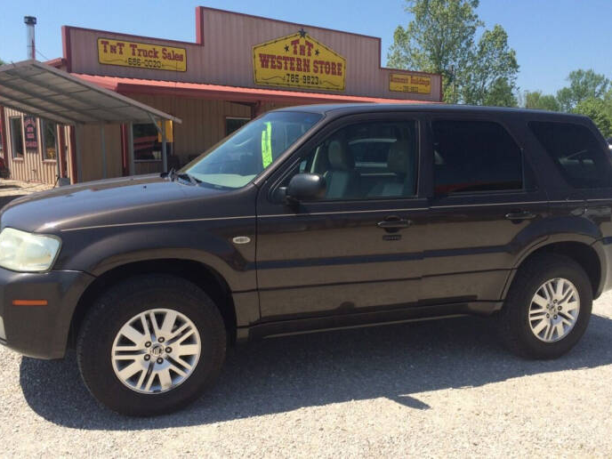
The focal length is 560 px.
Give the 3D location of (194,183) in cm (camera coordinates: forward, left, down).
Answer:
(373, 75, -31)

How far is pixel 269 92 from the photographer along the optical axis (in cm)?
1747

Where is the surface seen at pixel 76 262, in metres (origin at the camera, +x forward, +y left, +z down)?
(2.98, 1.24, 0.18)

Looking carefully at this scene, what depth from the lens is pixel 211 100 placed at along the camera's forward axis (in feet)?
55.6

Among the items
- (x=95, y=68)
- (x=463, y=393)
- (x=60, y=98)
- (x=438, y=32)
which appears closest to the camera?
(x=463, y=393)

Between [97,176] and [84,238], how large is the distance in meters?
14.1

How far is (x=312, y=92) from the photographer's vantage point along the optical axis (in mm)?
19131

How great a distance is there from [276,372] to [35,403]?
5.10 ft

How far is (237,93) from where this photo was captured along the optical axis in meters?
15.8

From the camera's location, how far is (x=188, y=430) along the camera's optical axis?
123 inches

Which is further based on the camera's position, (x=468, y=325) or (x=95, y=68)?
(x=95, y=68)

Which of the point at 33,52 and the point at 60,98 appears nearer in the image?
the point at 60,98

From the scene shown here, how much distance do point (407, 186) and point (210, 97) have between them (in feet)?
40.9

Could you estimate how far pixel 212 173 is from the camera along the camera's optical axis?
3.91 meters

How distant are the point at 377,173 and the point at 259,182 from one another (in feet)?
2.83

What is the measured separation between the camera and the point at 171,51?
15.9m

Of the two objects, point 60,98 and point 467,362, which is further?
point 60,98

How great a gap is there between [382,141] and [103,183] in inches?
80.9

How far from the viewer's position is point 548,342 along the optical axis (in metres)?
4.25

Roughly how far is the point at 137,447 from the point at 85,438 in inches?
12.3

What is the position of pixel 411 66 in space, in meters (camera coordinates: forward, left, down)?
(48.68, -9.15, -14.19)

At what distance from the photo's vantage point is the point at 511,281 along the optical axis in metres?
4.14

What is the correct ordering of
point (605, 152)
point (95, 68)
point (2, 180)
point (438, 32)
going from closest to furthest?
point (605, 152) < point (95, 68) < point (2, 180) < point (438, 32)
